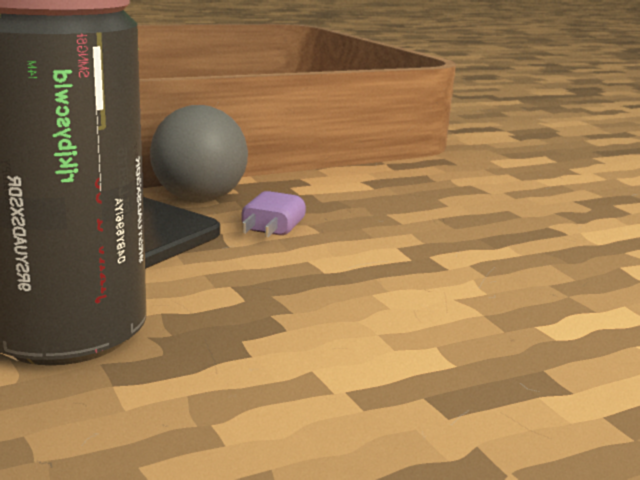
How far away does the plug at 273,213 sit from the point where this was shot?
41.0 cm
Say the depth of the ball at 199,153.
42.4 cm
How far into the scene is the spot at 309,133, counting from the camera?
52.3 cm
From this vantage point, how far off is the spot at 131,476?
22.9 cm
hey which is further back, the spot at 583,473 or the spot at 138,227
the spot at 138,227
